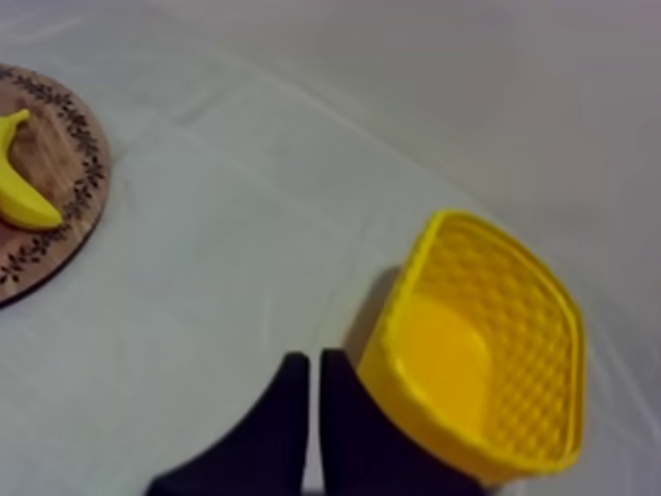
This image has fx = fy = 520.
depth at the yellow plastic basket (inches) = 18.9
